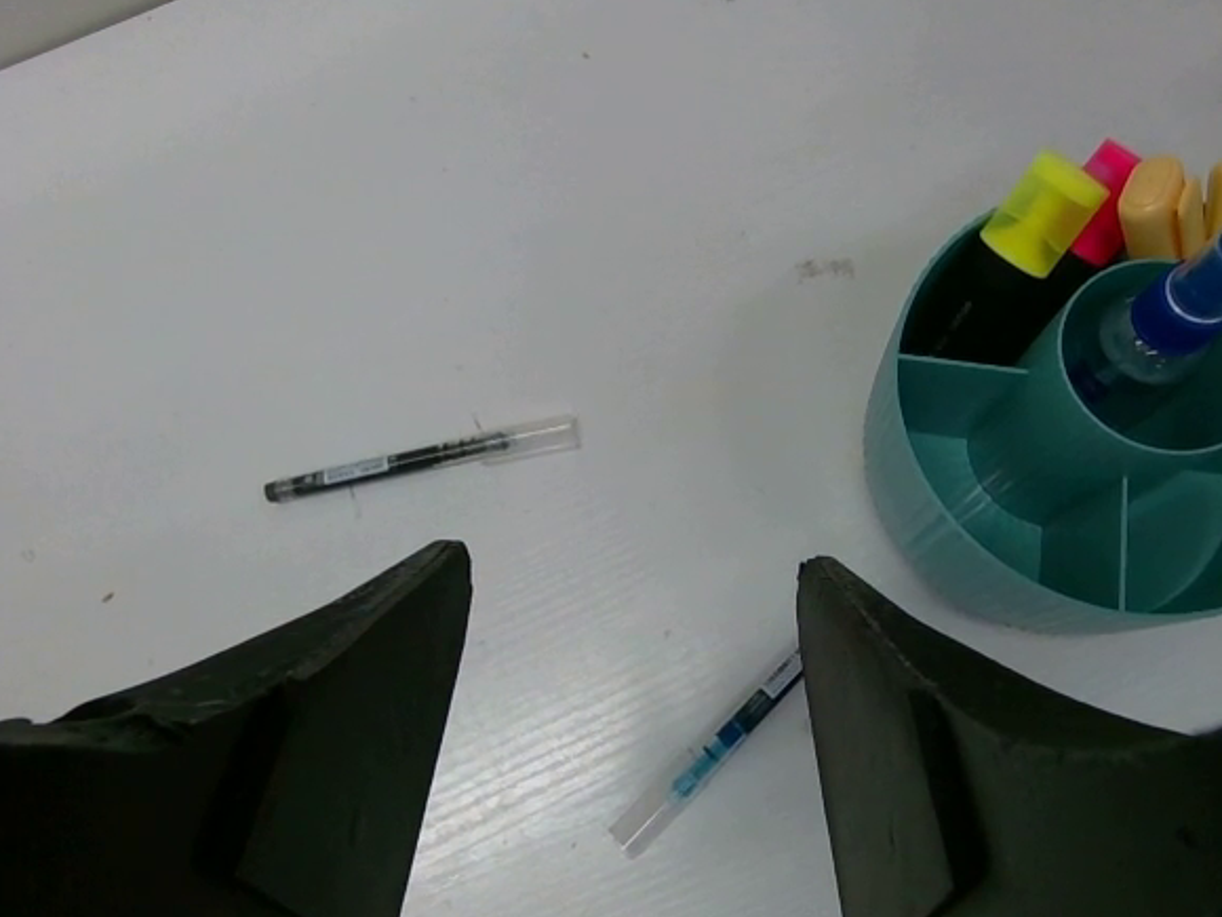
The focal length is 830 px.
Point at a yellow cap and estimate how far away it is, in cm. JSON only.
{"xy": [1056, 197], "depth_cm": 26.1}
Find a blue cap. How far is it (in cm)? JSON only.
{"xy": [1189, 306], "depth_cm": 22.2}
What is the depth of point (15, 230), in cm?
42.4
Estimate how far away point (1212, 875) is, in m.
0.041
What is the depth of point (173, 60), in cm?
44.7
